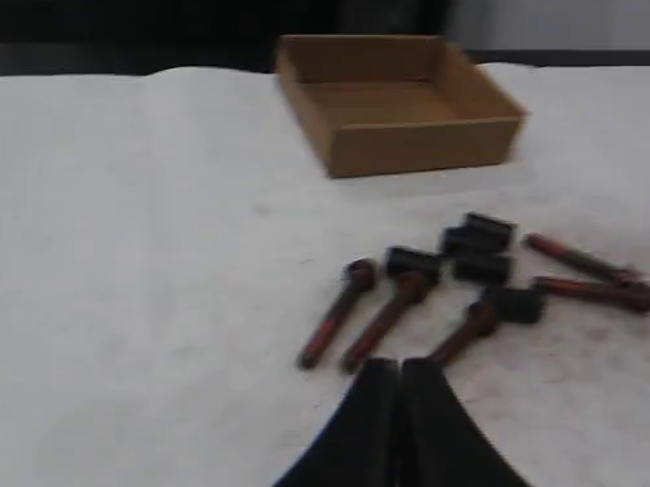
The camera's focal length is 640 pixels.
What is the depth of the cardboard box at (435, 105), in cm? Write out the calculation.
Actual span ~ 17.3 cm
Endpoints: (292, 105), (518, 105)
Apparent span = 518 - 292 = 226 px
Distance from the camera = focal length * actual span / apparent span = 640 * 17.3 / 226 = 49.0 cm
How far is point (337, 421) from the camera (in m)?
0.09
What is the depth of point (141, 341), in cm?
29.3
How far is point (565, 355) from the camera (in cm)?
33.2
